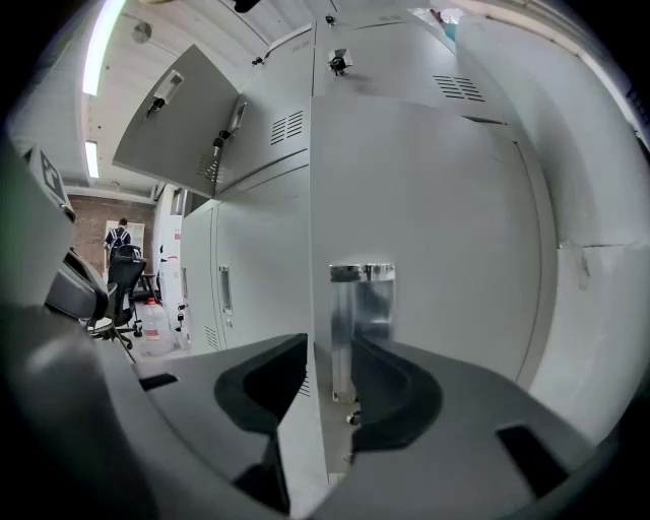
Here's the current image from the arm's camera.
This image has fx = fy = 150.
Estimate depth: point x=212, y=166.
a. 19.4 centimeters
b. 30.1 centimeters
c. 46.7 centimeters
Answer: b
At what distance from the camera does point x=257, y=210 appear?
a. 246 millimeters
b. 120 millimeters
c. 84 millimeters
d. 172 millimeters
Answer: a
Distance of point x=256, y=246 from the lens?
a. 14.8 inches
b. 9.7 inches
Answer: b
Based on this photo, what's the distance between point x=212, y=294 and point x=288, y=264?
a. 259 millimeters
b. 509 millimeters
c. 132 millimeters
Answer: a
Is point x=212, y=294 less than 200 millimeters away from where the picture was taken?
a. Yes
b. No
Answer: b
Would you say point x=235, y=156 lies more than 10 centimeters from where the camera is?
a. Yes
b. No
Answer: a
